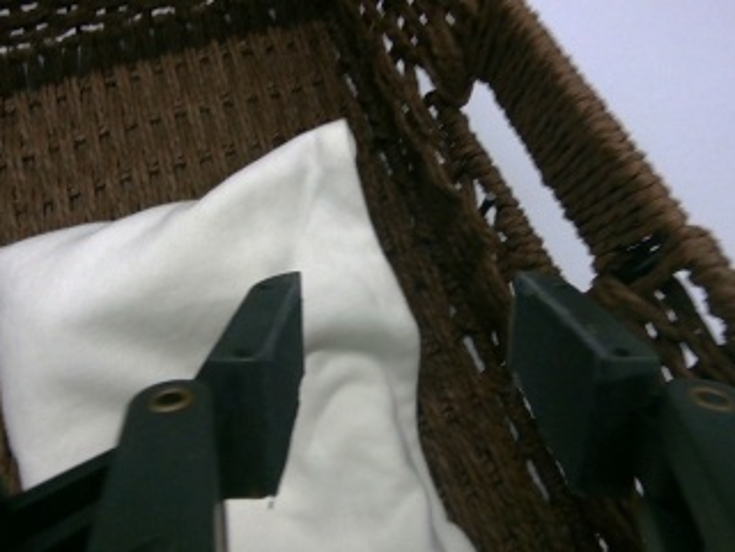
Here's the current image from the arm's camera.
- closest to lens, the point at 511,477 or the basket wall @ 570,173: basket wall @ 570,173
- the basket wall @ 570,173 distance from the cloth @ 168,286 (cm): 12
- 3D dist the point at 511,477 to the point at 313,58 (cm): 22
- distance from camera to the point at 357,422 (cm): 17
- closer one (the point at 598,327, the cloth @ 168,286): point at 598,327
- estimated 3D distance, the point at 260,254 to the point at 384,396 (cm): 6
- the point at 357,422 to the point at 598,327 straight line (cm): 11
